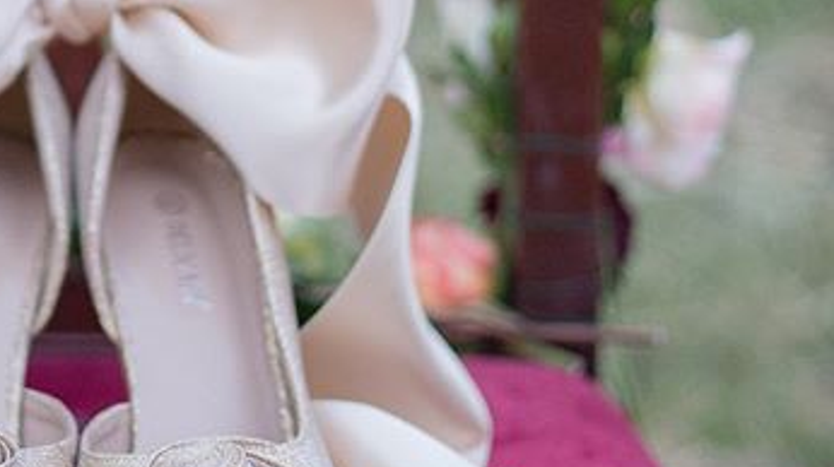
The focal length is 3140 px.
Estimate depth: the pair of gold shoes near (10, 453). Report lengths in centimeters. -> Estimated at 89.7 centimeters.
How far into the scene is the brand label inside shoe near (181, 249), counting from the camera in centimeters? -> 105.8 centimeters or so.
